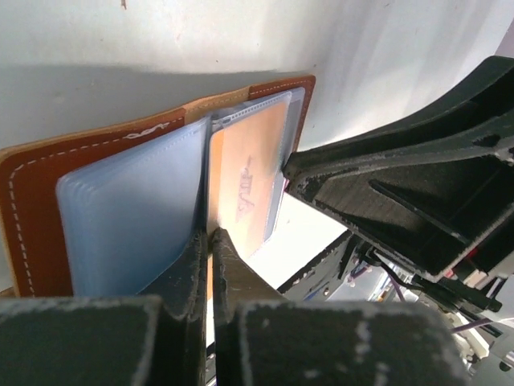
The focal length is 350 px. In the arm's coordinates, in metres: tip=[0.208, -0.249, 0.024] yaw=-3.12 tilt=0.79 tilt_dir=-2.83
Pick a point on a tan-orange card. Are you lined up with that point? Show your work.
Tan-orange card: pixel (246, 142)
Spot straight below the gripper: (182, 214)
Offset right in the image ≈ 0.028 m
Offset up in the image ≈ 0.031 m
Image right, in the arm's axes = (cos(yaw), sin(yaw)) = (cos(-3.12), sin(-3.12)) = (-1.000, -0.022)
Image up, in the arm's axes = (-sin(yaw), cos(yaw)) = (0.022, -1.000)
Move = offset right × image right + offset up × image up = 0.028 × (-1.000, -0.022) + 0.031 × (0.022, -1.000) = (-0.027, -0.032) m
Goal = tip + move = (0.208, -0.249) + (-0.027, -0.032) = (0.181, -0.281) m
Length of the move = √((-0.027)² + (-0.032)²) = 0.042 m
Lined up (within 0.02 m)? 0.042 ≥ 0.02, so no
